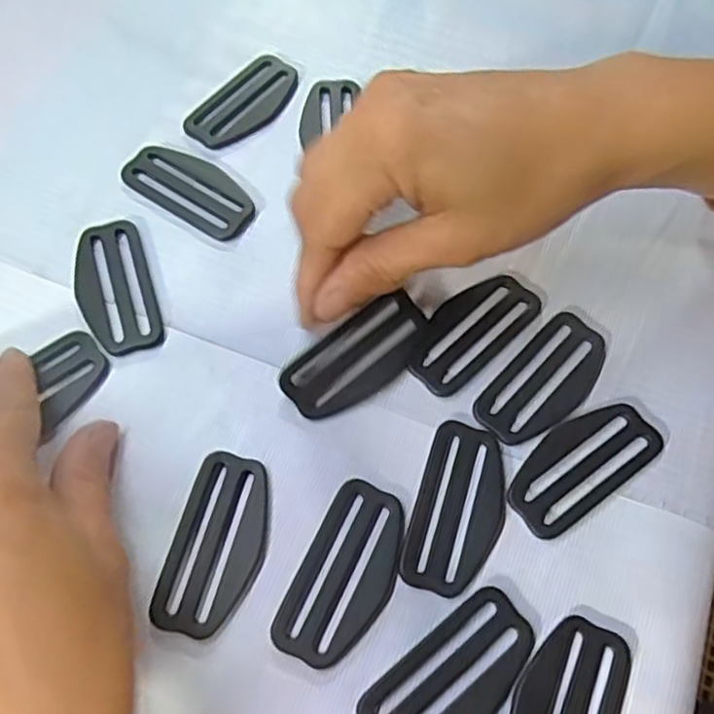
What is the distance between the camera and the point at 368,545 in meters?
0.227

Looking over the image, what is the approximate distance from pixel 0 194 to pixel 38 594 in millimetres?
191

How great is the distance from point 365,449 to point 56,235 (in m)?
0.154

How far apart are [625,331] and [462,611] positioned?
12.7 cm

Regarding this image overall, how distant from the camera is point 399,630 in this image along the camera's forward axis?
216 mm

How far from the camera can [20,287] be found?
26.7 cm

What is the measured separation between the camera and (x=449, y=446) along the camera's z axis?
24.3cm

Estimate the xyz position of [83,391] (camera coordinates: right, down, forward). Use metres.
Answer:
(-0.100, 0.013, 0.247)

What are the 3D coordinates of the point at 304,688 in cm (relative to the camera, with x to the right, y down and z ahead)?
(-1.6, 10.2, 20.8)

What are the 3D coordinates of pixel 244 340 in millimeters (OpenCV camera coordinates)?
(-43, -6, 258)

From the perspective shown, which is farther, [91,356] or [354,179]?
[91,356]

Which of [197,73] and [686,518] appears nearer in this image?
[686,518]

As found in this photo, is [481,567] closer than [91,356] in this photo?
Yes

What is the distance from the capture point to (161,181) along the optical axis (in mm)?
288

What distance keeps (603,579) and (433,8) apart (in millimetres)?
278

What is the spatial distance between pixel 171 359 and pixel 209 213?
0.067 meters

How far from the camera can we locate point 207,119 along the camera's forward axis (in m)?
0.303

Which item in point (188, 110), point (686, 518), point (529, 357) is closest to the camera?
point (686, 518)

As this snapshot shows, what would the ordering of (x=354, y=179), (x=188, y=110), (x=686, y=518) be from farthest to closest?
(x=188, y=110)
(x=686, y=518)
(x=354, y=179)

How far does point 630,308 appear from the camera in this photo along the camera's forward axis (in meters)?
0.271

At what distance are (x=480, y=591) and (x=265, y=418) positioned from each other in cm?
9.4

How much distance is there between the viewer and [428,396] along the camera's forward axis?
0.251m

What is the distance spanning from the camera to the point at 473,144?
0.638 ft
